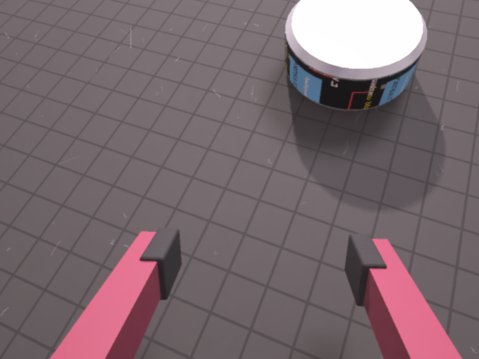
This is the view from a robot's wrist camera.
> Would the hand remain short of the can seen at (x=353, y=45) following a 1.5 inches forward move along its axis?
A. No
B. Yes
B.
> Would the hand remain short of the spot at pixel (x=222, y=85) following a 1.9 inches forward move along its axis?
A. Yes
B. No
A.
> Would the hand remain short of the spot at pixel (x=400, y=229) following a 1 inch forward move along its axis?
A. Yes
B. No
A.
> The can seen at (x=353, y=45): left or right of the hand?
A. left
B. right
B.
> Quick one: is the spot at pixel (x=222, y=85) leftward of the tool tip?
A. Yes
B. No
A.
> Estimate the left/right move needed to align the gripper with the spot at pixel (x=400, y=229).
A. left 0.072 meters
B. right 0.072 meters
B.
